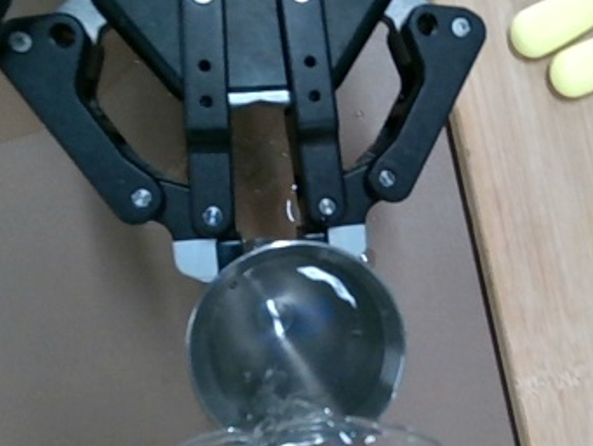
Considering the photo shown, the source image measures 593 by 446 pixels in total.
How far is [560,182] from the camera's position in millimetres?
298

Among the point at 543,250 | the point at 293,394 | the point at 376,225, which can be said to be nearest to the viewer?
the point at 293,394

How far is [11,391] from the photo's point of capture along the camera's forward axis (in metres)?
0.32

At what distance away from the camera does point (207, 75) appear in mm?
171

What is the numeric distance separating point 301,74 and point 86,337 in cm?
20.0

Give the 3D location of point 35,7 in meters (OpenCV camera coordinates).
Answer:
(-0.118, -0.097, 0.332)

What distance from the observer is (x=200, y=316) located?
17.0cm

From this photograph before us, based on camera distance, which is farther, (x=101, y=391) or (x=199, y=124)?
(x=101, y=391)

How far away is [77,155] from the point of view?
174 millimetres

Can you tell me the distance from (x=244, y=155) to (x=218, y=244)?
15.0 cm

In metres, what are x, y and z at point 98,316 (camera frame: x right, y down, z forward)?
(-0.091, 0.044, 0.322)

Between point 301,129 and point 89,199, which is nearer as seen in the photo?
point 301,129

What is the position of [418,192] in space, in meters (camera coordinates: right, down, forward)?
(0.058, -0.014, 0.317)

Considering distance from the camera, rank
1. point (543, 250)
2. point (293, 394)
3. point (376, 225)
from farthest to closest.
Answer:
point (376, 225), point (543, 250), point (293, 394)

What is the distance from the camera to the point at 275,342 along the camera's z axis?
17.0 cm

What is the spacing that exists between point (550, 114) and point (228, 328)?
0.20 meters

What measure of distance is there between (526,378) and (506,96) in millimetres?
129

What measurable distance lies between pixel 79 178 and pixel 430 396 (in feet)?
0.63

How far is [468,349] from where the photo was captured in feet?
1.02

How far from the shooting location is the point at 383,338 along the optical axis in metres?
0.17

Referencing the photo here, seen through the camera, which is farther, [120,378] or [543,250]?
[120,378]

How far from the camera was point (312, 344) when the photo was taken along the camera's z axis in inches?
6.69
